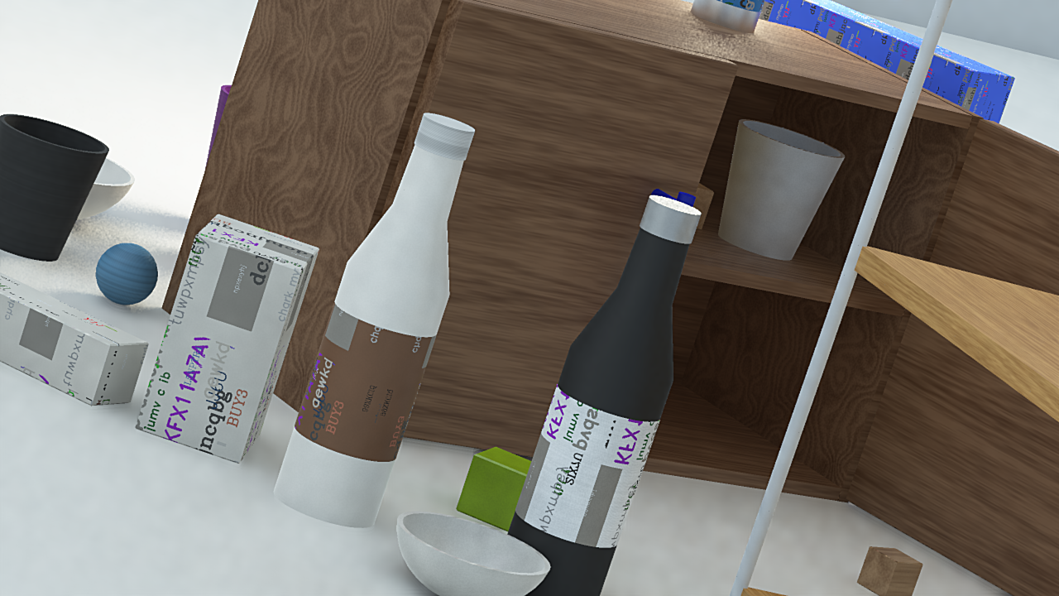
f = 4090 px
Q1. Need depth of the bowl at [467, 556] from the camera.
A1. 226 cm

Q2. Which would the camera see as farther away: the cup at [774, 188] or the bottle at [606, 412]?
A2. The cup

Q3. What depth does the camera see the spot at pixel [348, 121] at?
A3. 250 cm

